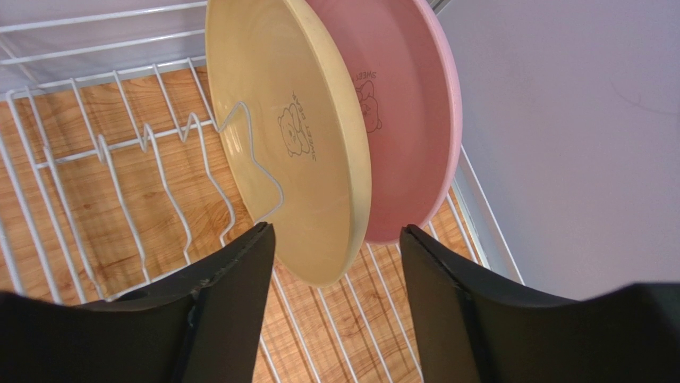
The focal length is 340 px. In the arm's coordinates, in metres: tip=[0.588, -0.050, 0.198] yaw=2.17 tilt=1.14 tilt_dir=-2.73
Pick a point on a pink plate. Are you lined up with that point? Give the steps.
Pink plate: at (407, 120)
Spot straight below the gripper: (264, 249)
Error right in the image ~ 0.057 m
Error up in the image ~ 0.071 m
Image right, in the arm's axes = (cos(yaw), sin(yaw)) = (cos(2.17), sin(2.17)) = (-0.564, 0.826)
Image up, in the arm's axes = (-sin(yaw), cos(yaw)) = (-0.826, -0.564)
Move = error right * image right + error up * image up = 0.057 * (-0.564, 0.826) + 0.071 * (-0.826, -0.564) = (-0.091, 0.007) m
New position = tip + move = (0.588, -0.050) + (-0.091, 0.007) = (0.497, -0.043) m
Length of the move = sqrt((-0.091)**2 + 0.007**2) = 0.091 m
Lined up (within 0.02 m)? 0.091 >= 0.02, so no
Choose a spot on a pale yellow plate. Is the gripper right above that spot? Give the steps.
Pale yellow plate: at (296, 135)
Spot straight below the gripper: (264, 249)
Error right in the image ~ -0.002 m
Error up in the image ~ 0.067 m
Image right, in the arm's axes = (cos(yaw), sin(yaw)) = (cos(2.17), sin(2.17)) = (-0.564, 0.826)
Image up, in the arm's axes = (-sin(yaw), cos(yaw)) = (-0.826, -0.564)
Move = error right * image right + error up * image up = -0.002 * (-0.564, 0.826) + 0.067 * (-0.826, -0.564) = (-0.054, -0.039) m
New position = tip + move = (0.588, -0.050) + (-0.054, -0.039) = (0.534, -0.089) m
Length of the move = sqrt((-0.054)**2 + (-0.039)**2) = 0.067 m
Lined up (within 0.02 m)? 0.067 >= 0.02, so no
